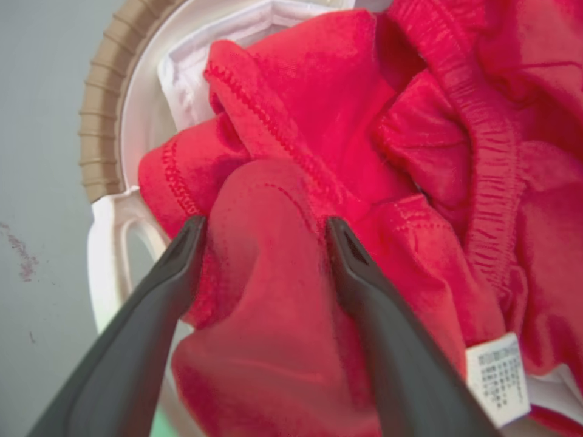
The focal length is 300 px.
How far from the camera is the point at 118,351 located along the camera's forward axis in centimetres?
5.8

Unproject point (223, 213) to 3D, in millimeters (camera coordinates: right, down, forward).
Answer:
(-21, -2, 92)

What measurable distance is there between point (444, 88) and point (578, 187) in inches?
2.47

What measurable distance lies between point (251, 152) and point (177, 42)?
0.160 ft

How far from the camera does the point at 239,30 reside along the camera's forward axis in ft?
0.371

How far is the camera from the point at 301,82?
11.5 cm

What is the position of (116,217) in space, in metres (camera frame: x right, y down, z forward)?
(-0.055, 0.000, 0.089)

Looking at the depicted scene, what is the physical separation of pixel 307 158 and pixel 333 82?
0.041 metres

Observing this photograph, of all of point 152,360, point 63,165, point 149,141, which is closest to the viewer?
point 152,360

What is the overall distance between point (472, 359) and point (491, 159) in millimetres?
73

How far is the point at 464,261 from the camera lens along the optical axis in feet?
0.348

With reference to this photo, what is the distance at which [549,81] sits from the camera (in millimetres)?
105

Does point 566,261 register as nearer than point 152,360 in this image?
No

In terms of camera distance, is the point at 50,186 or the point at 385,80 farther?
the point at 50,186

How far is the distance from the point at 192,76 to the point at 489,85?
0.382 feet

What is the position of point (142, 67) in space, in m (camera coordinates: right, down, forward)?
(-0.051, -0.052, 0.094)

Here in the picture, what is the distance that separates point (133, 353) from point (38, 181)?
0.851 ft

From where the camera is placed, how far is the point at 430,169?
129 mm

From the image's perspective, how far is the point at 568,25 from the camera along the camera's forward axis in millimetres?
103

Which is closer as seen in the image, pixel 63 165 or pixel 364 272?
pixel 364 272

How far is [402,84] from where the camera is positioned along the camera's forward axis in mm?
145

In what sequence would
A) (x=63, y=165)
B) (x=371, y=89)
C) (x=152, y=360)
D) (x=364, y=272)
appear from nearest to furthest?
(x=152, y=360) → (x=364, y=272) → (x=371, y=89) → (x=63, y=165)

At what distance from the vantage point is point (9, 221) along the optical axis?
23.2 cm
